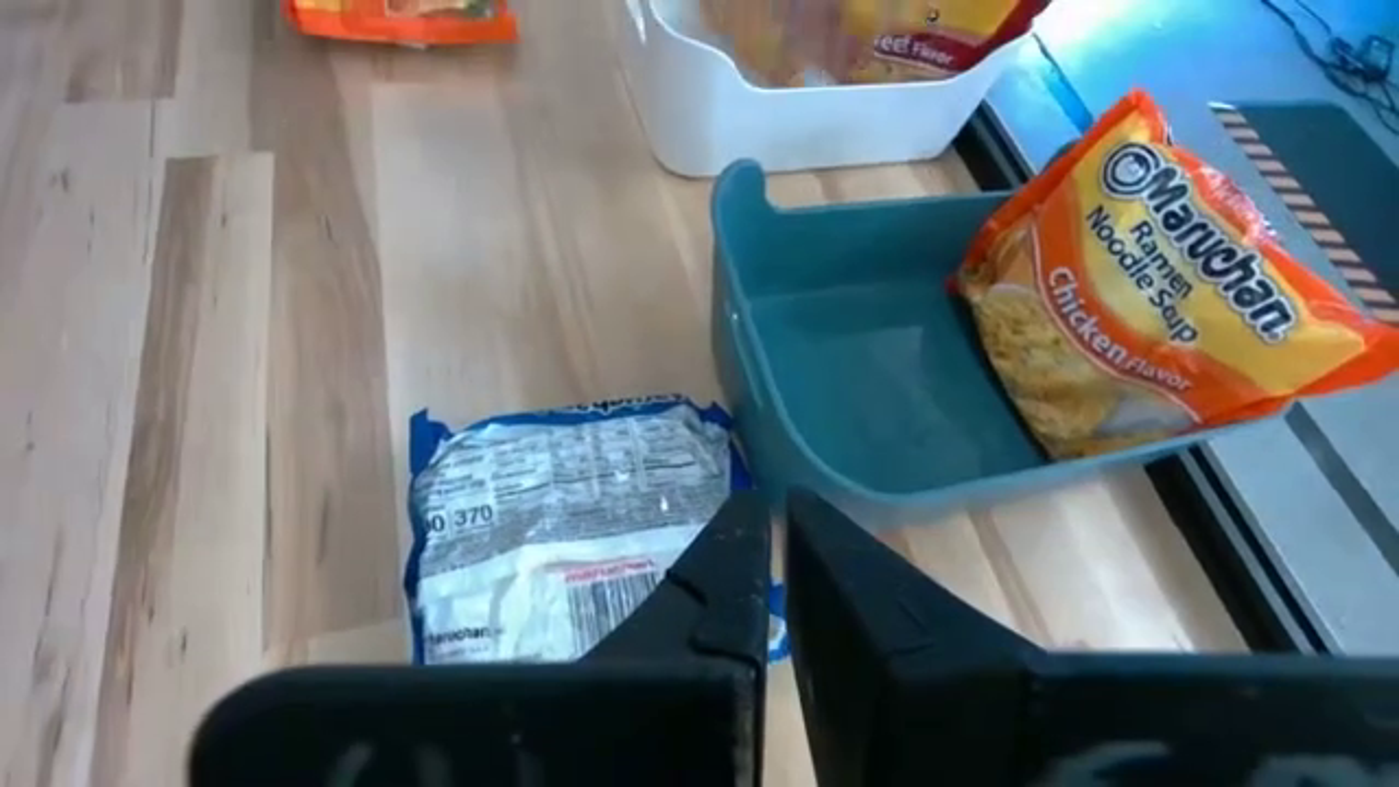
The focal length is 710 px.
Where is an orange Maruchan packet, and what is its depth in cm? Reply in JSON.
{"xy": [1164, 329], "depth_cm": 27.0}
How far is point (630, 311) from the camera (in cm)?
32.2
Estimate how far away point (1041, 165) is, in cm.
39.3
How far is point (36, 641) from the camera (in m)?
0.22
